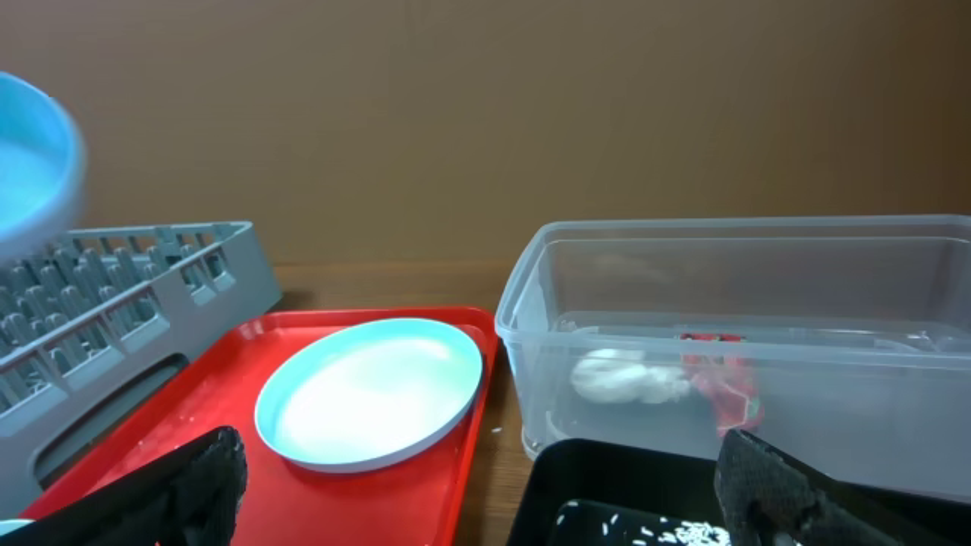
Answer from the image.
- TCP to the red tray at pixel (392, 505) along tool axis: 15 cm
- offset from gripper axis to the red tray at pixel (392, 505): left: 6 cm, then down: 19 cm
